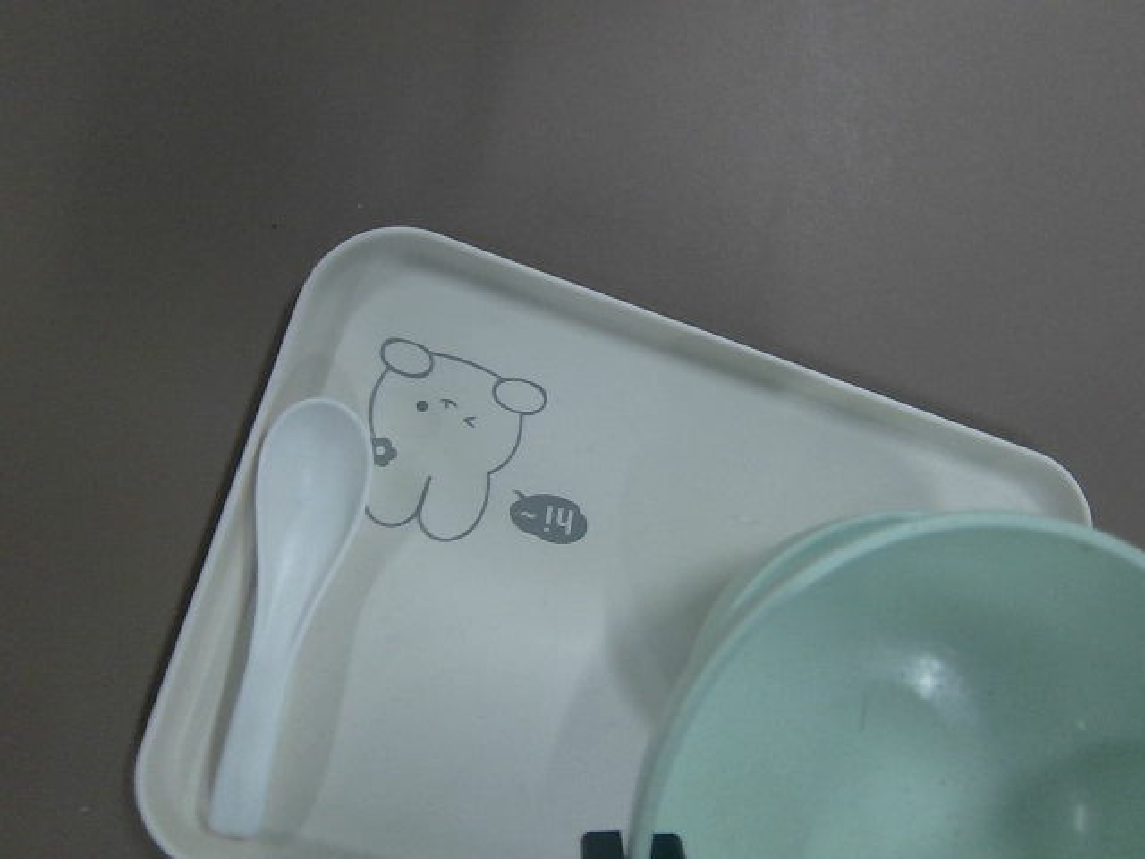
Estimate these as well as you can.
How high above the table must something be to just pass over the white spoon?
2.3 centimeters

